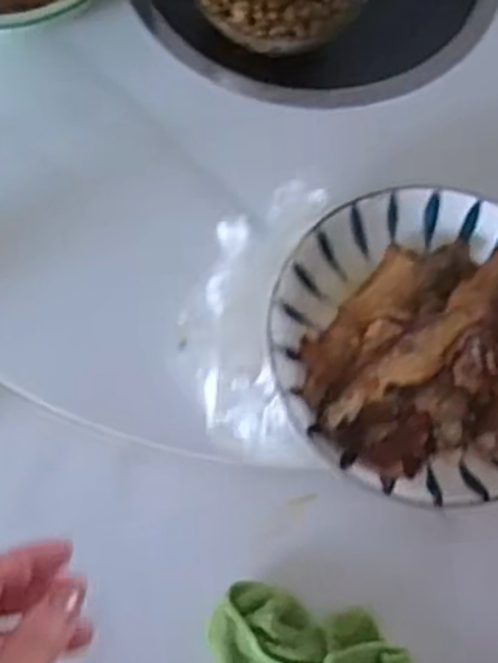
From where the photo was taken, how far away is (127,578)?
53.7 cm

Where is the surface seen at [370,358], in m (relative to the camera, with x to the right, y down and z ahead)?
(0.066, 0.015, 0.502)

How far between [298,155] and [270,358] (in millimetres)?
176

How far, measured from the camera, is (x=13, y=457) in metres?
0.547

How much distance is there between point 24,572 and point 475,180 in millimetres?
399

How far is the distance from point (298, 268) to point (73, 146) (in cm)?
17.7

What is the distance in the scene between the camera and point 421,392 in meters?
0.501

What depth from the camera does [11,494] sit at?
542mm

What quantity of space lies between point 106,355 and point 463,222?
0.228 meters

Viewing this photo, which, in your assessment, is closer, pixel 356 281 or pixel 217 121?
pixel 356 281

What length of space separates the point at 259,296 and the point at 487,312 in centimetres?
12.9

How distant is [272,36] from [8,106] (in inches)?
6.95

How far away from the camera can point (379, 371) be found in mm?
493

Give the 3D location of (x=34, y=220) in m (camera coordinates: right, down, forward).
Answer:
(-0.133, -0.069, 0.576)

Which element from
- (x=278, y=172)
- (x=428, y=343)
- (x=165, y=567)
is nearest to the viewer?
(x=428, y=343)

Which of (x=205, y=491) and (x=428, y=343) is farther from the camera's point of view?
(x=205, y=491)

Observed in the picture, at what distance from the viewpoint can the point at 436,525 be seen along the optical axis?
1.794ft

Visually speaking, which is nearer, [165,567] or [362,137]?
[165,567]

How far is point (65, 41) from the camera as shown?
24.14 inches

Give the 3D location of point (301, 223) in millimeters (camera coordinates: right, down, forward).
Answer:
(30, -61, 522)

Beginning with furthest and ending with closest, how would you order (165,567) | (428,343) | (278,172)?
1. (278,172)
2. (165,567)
3. (428,343)

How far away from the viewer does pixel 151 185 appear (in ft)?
1.912

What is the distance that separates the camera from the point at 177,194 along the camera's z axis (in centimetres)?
58.2
